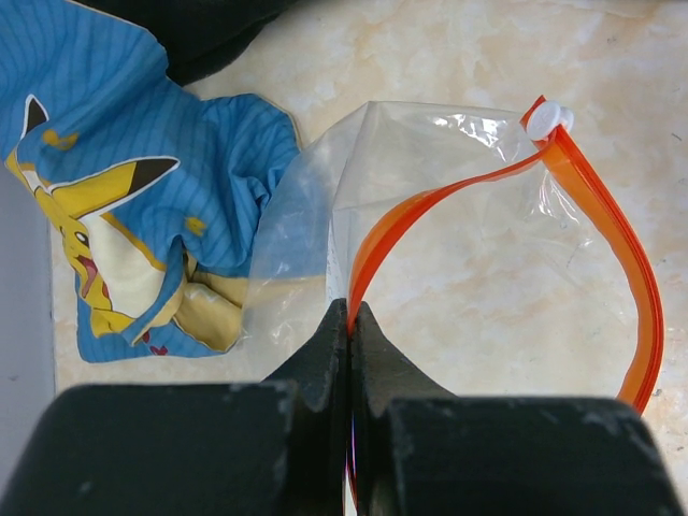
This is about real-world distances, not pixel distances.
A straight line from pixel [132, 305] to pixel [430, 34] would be 31.6 centimetres long.
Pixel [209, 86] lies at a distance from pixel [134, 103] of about 7.9 centimetres.
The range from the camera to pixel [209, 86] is 39.6 centimetres.
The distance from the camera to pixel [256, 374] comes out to 37.2 centimetres.
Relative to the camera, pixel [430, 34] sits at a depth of 33.5 centimetres.
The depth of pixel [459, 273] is 32.3 centimetres.
